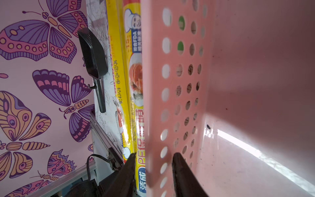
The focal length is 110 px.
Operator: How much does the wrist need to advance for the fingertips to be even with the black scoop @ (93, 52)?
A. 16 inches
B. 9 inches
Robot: B. 9 inches
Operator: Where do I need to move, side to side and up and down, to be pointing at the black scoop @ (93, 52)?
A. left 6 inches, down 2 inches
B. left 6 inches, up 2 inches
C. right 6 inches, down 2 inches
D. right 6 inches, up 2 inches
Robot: B. left 6 inches, up 2 inches
